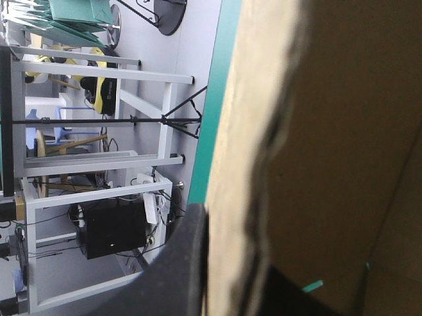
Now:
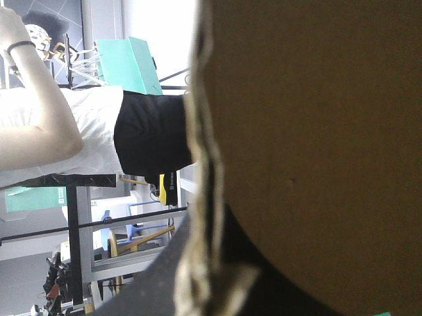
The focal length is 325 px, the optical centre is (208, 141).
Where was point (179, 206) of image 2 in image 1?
[116, 117]
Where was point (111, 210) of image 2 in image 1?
[37, 109]
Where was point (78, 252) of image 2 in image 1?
[10, 148]
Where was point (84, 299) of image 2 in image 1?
[15, 192]
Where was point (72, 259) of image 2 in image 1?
[4, 153]
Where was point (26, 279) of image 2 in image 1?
out of view
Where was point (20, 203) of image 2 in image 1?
out of view
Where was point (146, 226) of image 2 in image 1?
[75, 131]
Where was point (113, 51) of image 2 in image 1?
out of view
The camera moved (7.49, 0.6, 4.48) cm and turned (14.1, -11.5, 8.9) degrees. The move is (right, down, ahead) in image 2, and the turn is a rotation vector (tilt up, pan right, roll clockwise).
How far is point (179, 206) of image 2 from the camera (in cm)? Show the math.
Match in image 1: (116, 117)
Lens distortion: small
Corrected for the turn = (116, 117) rotated by (-14.1, 11.5, -8.9) degrees = (186, 206)
Disparity in x = 186 - 179 = 7 px, too small to triangulate
Estimated depth ≈ 345.4 cm
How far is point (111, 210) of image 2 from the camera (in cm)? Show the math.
Match in image 1: (37, 109)
Lens distortion: small
Corrected for the turn = (37, 109) rotated by (-14.1, 11.5, -8.9) degrees = (115, 209)
Disparity in x = 115 - 111 = 4 px, too small to triangulate
Estimated depth ≈ 535.7 cm
